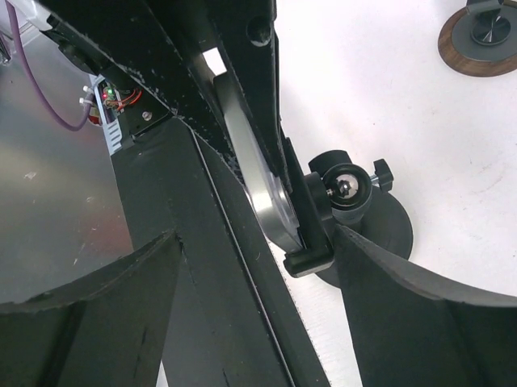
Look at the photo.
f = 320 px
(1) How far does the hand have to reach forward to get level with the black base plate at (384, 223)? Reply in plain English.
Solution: The fingertips would draw even with the black base plate at (384, 223) after a forward move of 100 mm.
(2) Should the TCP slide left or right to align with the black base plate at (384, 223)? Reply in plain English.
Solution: The lateral correction needed for the black base plate at (384, 223) is to the right.
